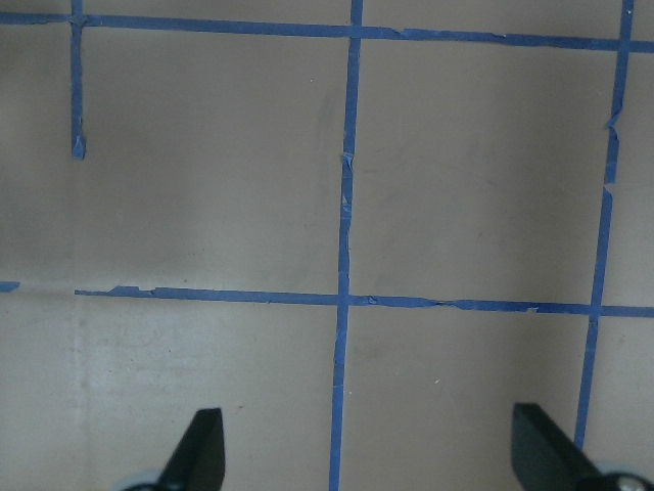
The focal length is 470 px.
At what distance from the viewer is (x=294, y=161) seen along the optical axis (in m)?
0.426

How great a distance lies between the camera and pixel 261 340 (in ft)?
1.468

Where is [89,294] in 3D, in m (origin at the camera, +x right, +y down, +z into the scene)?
(-0.228, 0.048, 0.441)

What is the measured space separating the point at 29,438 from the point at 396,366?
36.6cm

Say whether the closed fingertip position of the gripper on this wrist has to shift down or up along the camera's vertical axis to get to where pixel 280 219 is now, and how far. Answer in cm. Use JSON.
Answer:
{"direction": "up", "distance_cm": 8.1}

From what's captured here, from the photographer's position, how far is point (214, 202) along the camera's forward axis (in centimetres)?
43.0

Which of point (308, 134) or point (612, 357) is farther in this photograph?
point (612, 357)

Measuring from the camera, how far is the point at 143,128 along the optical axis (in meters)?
0.421

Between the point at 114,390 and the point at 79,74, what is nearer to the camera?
the point at 79,74

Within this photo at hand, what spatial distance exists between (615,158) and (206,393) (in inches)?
17.28

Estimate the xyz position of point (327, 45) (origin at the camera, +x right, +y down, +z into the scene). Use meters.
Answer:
(-0.005, -0.172, 0.413)

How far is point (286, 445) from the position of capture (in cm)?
46.2

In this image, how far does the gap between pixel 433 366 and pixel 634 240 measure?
22.0 centimetres

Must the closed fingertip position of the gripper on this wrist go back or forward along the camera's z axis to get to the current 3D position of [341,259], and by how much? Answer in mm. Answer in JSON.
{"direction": "forward", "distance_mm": 278}

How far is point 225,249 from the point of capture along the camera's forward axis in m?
0.436

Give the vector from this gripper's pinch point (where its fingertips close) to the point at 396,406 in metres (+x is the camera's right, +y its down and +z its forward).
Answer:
(0.051, 0.099, 0.298)

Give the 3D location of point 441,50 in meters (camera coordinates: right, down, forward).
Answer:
(0.095, -0.168, 0.414)

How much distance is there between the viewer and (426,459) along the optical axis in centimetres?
46.5

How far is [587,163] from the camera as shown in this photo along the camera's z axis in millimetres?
428

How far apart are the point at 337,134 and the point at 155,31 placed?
181 mm

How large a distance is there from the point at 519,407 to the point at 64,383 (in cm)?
44.9

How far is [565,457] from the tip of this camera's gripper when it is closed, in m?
0.065

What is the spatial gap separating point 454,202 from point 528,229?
74mm

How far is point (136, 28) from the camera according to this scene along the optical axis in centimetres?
41.0
